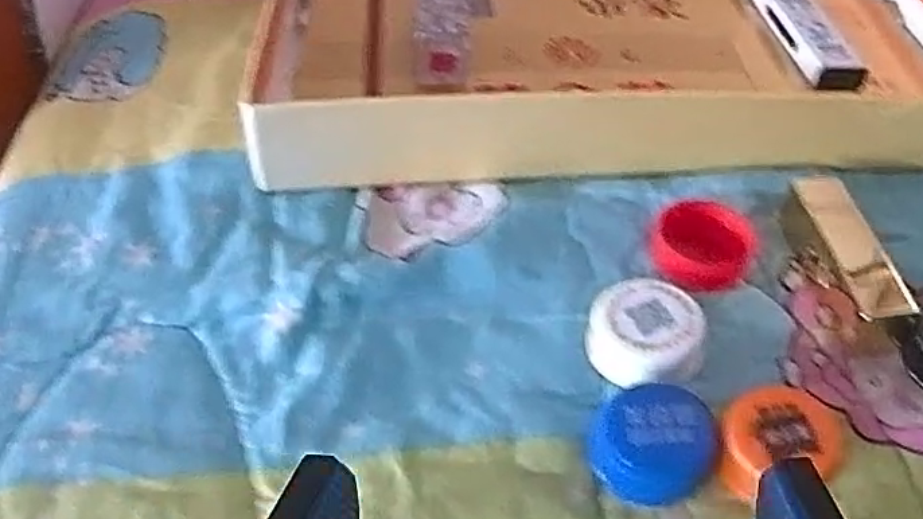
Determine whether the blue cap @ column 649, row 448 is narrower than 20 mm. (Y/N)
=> N.
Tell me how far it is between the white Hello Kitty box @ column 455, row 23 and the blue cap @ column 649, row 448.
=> Roughly 181 mm.
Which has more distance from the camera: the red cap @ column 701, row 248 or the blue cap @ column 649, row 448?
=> The red cap.
